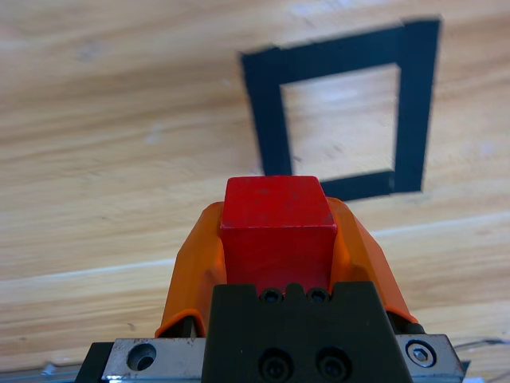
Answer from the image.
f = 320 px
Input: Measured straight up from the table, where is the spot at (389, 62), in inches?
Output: 0 in.
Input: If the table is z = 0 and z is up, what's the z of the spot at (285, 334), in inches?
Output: 5 in.
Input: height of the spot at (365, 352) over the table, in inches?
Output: 5 in.
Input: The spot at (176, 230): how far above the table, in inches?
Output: 0 in.
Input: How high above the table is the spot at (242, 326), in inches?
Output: 5 in.
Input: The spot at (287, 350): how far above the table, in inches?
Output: 5 in.
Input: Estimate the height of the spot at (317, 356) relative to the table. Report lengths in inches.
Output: 5 in.
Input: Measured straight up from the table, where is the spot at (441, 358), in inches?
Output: 5 in.
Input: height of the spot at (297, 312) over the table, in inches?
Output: 5 in.
